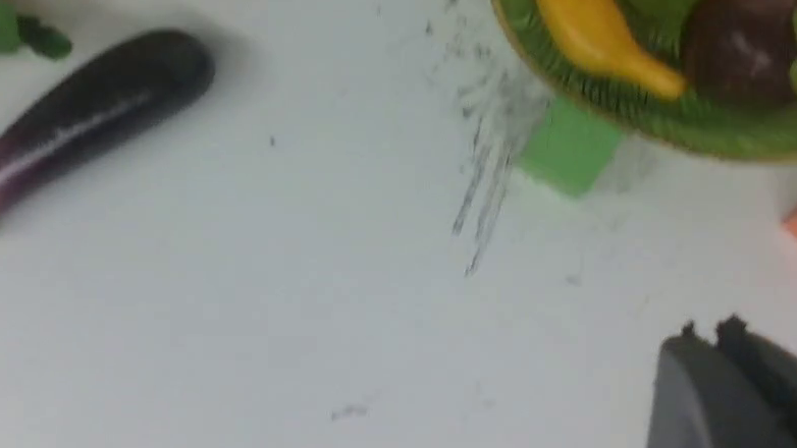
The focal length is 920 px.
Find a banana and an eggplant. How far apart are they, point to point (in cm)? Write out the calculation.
Banana: pixel (575, 0), depth ≈ 45.0 cm
Eggplant: pixel (150, 76), depth ≈ 45.6 cm
Difference in the image plane ≈ 21.1 cm
Depth difference = 45.6 − 45.0 = 0.6 cm
Total distance = √(difference in the image plane² + depth difference²) = √(21.1² + 0.6²) = 21.1 cm
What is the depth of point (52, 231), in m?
0.467
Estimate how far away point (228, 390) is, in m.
0.441
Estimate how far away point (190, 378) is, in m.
0.443
